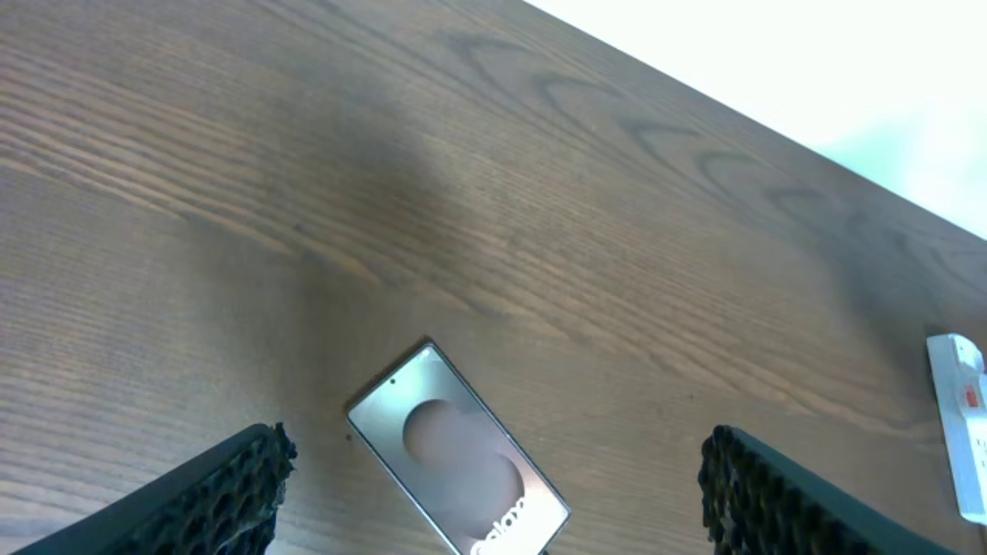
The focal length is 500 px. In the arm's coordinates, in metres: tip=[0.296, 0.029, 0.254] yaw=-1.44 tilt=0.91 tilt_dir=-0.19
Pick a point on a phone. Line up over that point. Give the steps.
Phone: at (457, 463)
Spot straight below the gripper: (337, 470)
Error right in the image: about 0.080 m
Error up in the image: about 0.007 m
Image right, in the arm's axes = (cos(yaw), sin(yaw)) = (cos(-1.44), sin(-1.44)) = (0.130, -0.991)
Image up, in the arm's axes = (-sin(yaw), cos(yaw)) = (0.991, 0.130)
Move = error right * image right + error up * image up = 0.080 * (0.130, -0.991) + 0.007 * (0.991, 0.130) = (0.017, -0.078) m
New position = tip + move = (0.296, 0.029) + (0.017, -0.078) = (0.313, -0.049) m
Distance to move = sqrt(0.017^2 + (-0.078)^2) = 0.080 m
Lined up before moving (within 0.02 m)? 0.080 >= 0.02, so no
